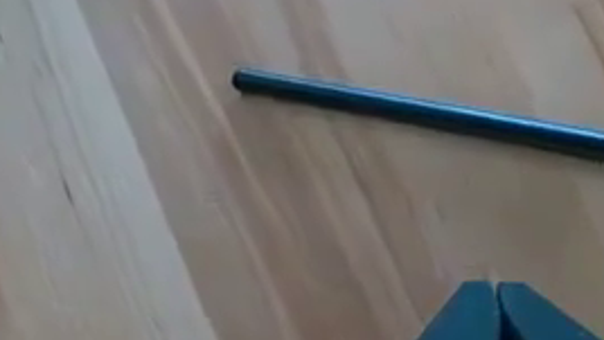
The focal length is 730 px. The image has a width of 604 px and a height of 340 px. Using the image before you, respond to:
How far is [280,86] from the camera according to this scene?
17.5cm

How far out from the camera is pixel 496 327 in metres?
0.085

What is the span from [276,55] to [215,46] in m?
0.015

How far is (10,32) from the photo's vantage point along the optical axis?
197 millimetres

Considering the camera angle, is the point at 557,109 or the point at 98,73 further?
the point at 98,73

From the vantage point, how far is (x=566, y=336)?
0.267 ft

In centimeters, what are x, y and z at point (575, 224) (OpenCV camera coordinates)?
(6.0, 1.2, 15.4)

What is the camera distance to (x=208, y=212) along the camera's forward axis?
6.97 inches

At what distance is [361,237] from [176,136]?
5.0 centimetres

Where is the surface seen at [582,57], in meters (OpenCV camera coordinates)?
(0.063, -0.025, 0.158)

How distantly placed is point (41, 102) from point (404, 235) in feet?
0.308

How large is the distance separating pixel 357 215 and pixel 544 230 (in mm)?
42

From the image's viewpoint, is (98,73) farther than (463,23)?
Yes

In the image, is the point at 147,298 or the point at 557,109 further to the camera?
the point at 147,298

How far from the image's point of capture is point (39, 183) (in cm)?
18.9

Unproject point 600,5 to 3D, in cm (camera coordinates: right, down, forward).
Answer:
(6.7, -3.7, 15.8)

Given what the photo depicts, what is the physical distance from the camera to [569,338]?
0.081 metres

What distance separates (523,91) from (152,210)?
0.090 m

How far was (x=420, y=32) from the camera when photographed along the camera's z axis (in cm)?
16.9

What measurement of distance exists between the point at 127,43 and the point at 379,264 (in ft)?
0.266

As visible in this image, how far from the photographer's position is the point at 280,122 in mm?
175
